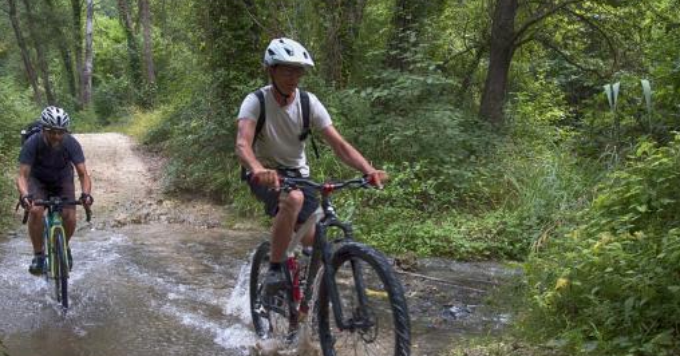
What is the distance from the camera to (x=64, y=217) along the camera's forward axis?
664cm

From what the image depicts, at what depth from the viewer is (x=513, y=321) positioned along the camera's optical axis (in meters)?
5.57

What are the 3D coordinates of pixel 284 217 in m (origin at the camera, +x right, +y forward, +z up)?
(-0.40, 4.64, -0.28)

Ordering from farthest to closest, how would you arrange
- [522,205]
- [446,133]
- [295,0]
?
[295,0] → [446,133] → [522,205]

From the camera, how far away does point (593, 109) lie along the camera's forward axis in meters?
8.19

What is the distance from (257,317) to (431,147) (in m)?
5.56

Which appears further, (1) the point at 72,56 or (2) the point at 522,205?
(1) the point at 72,56

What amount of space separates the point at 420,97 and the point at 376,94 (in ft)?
3.07

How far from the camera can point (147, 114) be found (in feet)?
77.1

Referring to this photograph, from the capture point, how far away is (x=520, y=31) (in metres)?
11.9

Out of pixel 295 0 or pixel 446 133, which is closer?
pixel 446 133

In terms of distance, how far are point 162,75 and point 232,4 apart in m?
18.2

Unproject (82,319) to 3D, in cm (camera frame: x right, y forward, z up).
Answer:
(-246, 600, -135)

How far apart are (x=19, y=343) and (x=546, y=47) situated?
37.0 ft

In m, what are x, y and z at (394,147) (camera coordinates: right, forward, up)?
(0.86, 10.41, 0.48)

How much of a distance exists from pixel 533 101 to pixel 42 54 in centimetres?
2770

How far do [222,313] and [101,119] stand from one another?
1056 inches

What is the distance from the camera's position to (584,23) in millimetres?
12882

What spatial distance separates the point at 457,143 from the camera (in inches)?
413

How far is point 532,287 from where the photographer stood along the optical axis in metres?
5.54

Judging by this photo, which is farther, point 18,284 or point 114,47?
point 114,47

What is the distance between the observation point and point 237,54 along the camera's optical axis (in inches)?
514

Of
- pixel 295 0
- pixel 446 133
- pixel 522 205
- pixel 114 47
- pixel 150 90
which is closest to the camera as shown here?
pixel 522 205
